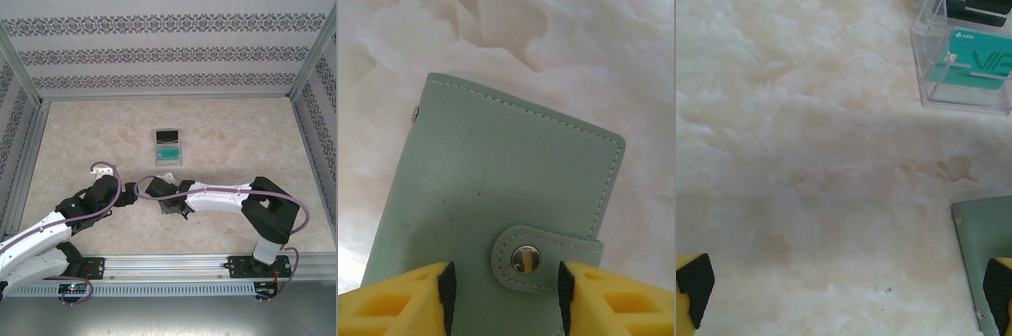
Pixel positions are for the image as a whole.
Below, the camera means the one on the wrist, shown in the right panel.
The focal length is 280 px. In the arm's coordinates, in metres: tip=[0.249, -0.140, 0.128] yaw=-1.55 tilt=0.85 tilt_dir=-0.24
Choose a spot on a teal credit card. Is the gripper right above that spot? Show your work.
Teal credit card: at (986, 61)
Spot straight below the gripper: (800, 271)
Gap right in the image ~ 0.163 m
Gap up in the image ~ 0.195 m
Image right, in the arm's axes = (cos(yaw), sin(yaw)) = (cos(-1.55), sin(-1.55)) = (0.021, -1.000)
Image up, in the arm's axes = (-sin(yaw), cos(yaw)) = (1.000, 0.021)
Move = gap right * image right + gap up * image up = 0.163 * (0.021, -1.000) + 0.195 * (1.000, 0.021) = (0.198, -0.159) m
Target = tip + move = (0.249, -0.140) + (0.198, -0.159) = (0.447, -0.299) m
Length of the move = sqrt(0.198**2 + (-0.159)**2) = 0.254 m
Lined up (within 0.02 m)? 0.254 >= 0.02, so no
